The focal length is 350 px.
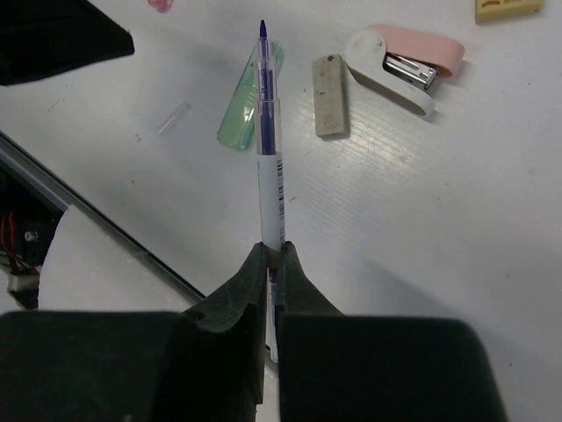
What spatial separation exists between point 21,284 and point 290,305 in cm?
43.9

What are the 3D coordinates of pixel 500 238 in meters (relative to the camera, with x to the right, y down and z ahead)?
(0.127, 0.018, 0.205)

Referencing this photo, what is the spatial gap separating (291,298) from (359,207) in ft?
0.52

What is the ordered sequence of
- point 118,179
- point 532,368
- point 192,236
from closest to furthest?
point 532,368
point 192,236
point 118,179

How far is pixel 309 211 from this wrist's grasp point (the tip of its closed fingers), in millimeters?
106

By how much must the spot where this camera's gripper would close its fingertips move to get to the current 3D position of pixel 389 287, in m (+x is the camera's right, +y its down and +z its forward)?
(0.073, 0.033, 0.081)

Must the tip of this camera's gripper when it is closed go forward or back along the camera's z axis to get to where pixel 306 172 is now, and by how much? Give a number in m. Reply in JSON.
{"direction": "forward", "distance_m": 0.103}

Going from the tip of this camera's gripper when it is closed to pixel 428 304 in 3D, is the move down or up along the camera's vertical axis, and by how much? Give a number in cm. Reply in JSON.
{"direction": "down", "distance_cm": 4.3}

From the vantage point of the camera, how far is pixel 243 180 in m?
0.27

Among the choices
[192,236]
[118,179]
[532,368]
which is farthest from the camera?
[118,179]

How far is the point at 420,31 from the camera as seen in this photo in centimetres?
22.1

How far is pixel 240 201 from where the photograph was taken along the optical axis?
10.79 inches

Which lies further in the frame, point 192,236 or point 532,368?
point 192,236

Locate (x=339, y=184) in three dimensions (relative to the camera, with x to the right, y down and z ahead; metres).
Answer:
(0.036, -0.017, 0.242)

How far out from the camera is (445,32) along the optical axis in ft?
0.70

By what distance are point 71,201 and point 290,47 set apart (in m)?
0.27

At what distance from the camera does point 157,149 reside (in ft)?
1.01

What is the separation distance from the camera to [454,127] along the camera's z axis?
21.4 cm

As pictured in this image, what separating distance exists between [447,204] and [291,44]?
0.524 feet

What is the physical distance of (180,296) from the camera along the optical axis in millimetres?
292

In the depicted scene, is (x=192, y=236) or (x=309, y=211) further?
(x=192, y=236)

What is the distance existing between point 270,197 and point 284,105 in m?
0.14

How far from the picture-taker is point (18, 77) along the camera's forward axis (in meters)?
0.18

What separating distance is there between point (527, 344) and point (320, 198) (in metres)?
0.15

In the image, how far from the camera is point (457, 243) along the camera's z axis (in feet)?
0.70

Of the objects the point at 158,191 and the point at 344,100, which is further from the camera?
the point at 158,191

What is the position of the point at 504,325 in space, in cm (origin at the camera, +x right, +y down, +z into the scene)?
(12.9, 7.0, 20.4)
